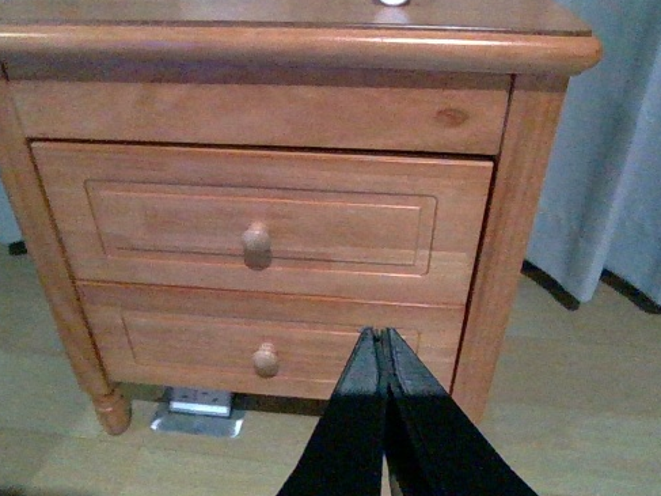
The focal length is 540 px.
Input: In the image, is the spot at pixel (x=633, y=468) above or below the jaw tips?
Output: The spot at pixel (x=633, y=468) appears below the jaw tips in the image.
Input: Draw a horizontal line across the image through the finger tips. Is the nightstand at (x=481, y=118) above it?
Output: Yes.
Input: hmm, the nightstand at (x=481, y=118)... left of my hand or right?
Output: To center on the nightstand at (x=481, y=118), the arm must translate right.
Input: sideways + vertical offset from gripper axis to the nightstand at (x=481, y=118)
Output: The alignment correction needed for the nightstand at (x=481, y=118) in gripper coordinates is 9.9 cm to the right and 5.8 cm down.
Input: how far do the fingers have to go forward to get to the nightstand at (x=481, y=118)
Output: In the pointing direction, the distance still to close between the jaws and the nightstand at (x=481, y=118) is 30.0 cm.
